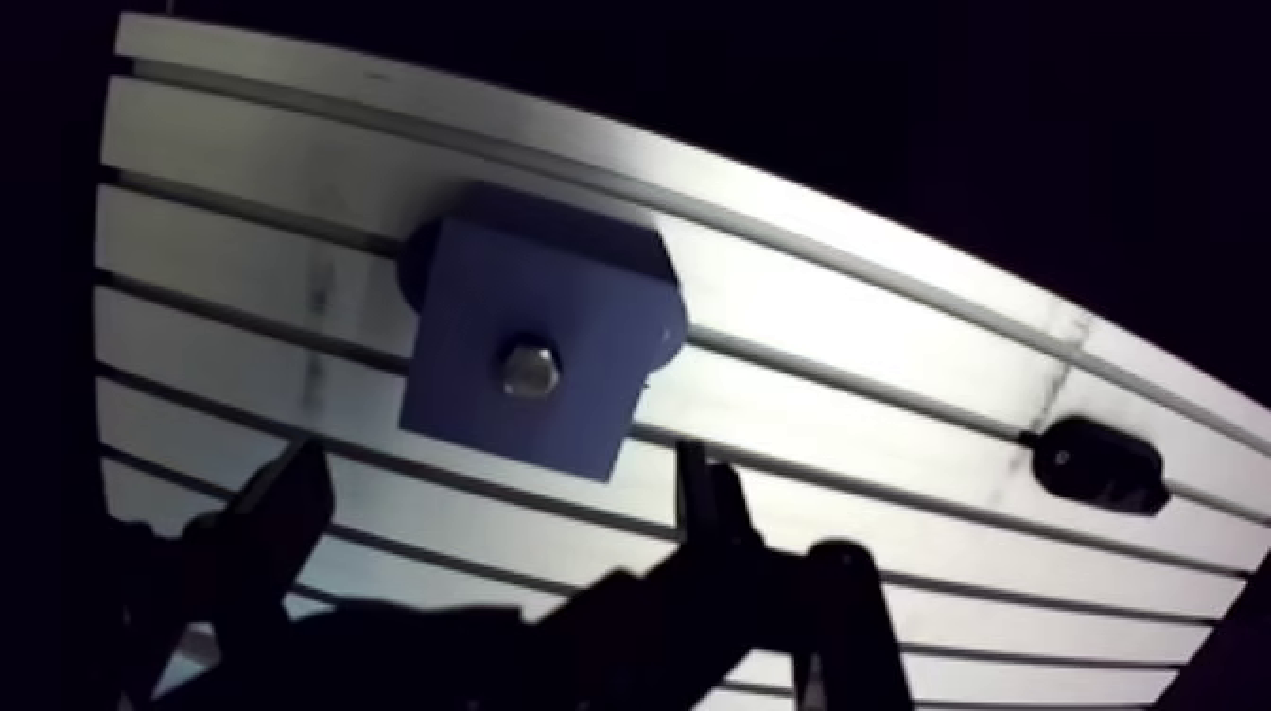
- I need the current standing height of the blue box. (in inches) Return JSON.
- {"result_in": 2.8}
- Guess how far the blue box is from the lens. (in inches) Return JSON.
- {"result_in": 8.4}
